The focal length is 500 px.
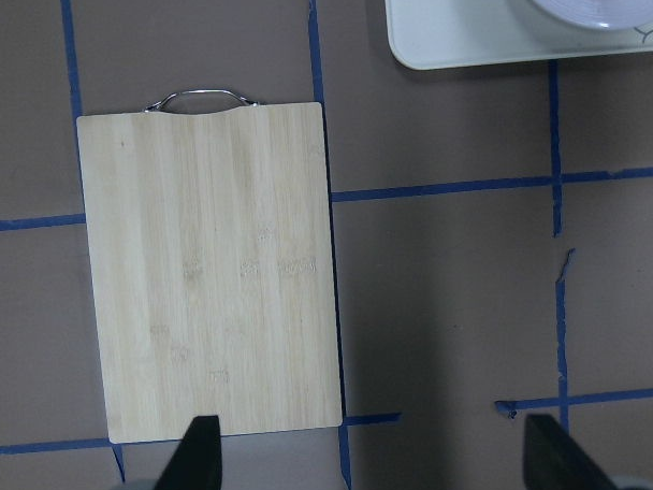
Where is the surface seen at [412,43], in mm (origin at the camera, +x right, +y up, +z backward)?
(86, 201, -496)

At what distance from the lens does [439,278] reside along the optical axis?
51.8 centimetres

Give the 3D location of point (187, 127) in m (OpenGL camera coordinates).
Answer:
(-0.138, 0.117, -0.496)

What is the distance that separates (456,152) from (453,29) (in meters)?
0.121

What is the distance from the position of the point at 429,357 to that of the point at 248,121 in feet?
1.007

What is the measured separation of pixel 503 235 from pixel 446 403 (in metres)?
0.188

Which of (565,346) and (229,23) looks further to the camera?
(565,346)

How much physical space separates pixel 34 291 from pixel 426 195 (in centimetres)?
41.4

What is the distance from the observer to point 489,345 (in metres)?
0.526

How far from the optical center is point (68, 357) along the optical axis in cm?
51.7

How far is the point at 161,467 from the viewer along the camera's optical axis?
52.9 centimetres

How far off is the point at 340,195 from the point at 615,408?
37.9cm

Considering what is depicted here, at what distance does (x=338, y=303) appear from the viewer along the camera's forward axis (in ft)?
1.701

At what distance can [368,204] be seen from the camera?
1.676 feet

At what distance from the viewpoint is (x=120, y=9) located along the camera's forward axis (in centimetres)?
48.9

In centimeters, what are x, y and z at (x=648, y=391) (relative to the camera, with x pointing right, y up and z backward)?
(35.0, -16.0, -53.5)

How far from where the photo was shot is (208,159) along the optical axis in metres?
0.498

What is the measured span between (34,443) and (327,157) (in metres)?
0.429

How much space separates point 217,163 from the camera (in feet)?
1.637
